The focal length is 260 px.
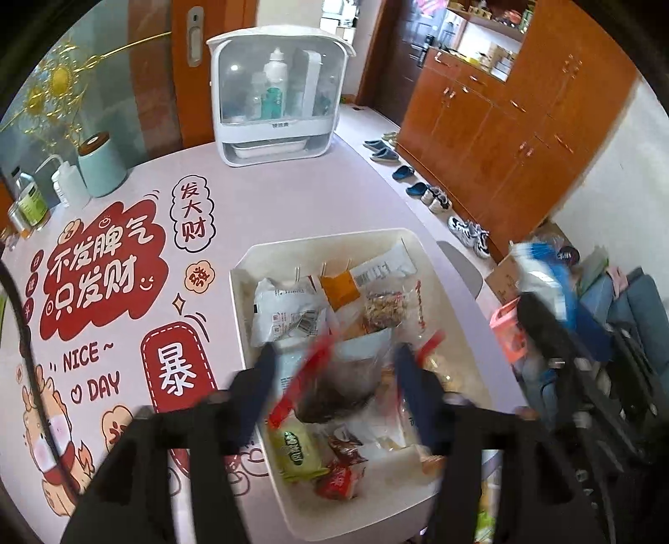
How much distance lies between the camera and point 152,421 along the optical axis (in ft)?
0.197

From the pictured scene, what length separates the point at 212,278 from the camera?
34.6 cm

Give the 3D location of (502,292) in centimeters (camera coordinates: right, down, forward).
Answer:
(103.6, 5.2, 132.0)

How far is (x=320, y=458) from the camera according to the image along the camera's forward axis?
0.216 metres

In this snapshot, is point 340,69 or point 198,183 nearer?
point 340,69

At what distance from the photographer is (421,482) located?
0.784 ft

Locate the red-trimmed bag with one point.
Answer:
[335, 377]

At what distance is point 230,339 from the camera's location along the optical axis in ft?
1.007

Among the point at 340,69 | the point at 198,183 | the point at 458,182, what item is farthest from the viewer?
the point at 458,182

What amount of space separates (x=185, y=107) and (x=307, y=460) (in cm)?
71.5

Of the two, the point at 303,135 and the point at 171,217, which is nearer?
the point at 171,217

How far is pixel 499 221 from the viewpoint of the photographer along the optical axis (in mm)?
1401

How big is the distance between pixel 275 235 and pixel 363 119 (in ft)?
8.746

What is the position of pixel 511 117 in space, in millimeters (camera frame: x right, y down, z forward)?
(1061, -983, 1004)

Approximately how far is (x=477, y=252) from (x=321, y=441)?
5.402 ft

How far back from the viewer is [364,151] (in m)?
1.955

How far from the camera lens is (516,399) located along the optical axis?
31.8cm

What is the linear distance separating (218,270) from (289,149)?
0.310 meters
